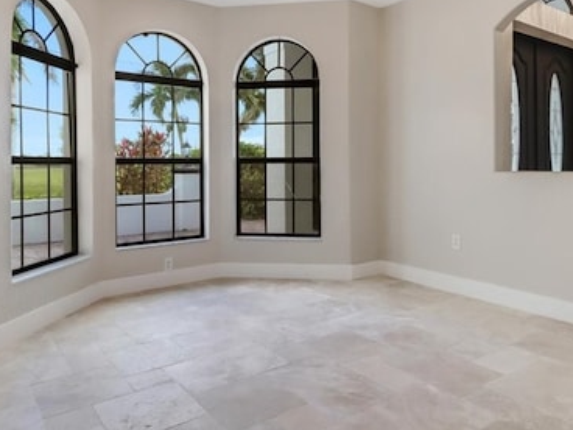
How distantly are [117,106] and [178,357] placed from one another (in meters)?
2.70

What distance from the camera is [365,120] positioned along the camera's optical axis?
4.99m

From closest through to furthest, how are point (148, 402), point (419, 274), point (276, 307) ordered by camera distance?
point (148, 402) < point (276, 307) < point (419, 274)

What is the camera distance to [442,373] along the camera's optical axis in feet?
9.01

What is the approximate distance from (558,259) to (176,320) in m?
3.11

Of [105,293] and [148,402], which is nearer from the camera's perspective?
[148,402]

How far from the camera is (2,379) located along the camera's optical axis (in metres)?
2.81

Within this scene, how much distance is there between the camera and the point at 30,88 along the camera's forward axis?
12.5 feet

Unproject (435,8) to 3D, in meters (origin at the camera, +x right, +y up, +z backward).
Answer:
(1.48, 2.05, -4.44)

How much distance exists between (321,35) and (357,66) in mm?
505

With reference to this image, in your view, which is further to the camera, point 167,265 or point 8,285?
point 167,265

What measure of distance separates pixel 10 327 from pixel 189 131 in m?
2.59

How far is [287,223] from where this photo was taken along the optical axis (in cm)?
531

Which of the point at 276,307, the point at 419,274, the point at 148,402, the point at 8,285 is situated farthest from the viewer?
the point at 419,274

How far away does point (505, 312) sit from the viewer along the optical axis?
387 cm

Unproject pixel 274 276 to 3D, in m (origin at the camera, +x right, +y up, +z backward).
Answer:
(-0.12, -0.66, -5.11)

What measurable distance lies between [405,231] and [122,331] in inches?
116

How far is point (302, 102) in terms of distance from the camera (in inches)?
203

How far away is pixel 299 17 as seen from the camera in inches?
191

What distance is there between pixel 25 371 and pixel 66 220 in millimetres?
1761

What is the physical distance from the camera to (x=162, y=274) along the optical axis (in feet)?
15.9

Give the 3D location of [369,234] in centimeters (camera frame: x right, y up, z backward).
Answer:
(93, -21, -511)

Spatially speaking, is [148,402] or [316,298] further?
[316,298]
